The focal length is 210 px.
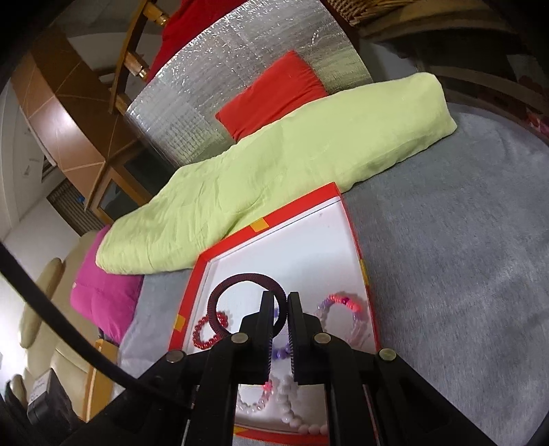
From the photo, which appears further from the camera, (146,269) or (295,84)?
(295,84)

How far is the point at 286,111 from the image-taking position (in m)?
0.62

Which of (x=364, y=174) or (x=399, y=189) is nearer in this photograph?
(x=399, y=189)

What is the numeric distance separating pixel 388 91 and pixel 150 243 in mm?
532

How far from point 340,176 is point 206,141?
80.5 cm

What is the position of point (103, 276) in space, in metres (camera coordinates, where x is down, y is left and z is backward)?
(0.108, 0.550, -0.487)

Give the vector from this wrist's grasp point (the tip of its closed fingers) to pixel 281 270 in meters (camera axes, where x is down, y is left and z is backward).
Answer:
(-0.002, -0.003, -0.122)

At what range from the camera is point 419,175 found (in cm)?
21.9

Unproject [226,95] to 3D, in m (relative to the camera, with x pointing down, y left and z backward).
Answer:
(-0.593, 0.210, -0.687)

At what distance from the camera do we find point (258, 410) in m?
0.15

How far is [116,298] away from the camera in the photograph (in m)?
0.47

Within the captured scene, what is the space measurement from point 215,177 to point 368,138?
29.7 centimetres

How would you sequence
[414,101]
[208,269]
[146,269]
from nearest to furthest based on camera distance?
[414,101] → [208,269] → [146,269]

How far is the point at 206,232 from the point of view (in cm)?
36.8

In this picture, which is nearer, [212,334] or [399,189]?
[399,189]

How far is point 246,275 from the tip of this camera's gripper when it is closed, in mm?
27

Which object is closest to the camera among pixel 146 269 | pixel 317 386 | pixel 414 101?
pixel 317 386

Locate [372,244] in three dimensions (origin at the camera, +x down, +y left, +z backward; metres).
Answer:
(0.003, -0.098, -0.205)

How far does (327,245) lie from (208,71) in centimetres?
84.3

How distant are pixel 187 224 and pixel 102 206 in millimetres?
927

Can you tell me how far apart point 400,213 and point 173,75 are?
3.129 ft

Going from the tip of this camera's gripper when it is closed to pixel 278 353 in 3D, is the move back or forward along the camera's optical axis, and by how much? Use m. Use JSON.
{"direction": "forward", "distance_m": 0.047}

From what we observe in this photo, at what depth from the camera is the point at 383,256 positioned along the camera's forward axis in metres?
0.19

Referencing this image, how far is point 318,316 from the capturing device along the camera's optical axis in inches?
7.17

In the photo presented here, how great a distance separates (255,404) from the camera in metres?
0.15

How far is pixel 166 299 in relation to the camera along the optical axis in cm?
40.6

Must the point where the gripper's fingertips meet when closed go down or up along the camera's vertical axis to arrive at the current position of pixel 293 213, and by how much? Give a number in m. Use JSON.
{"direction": "up", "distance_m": 0.075}
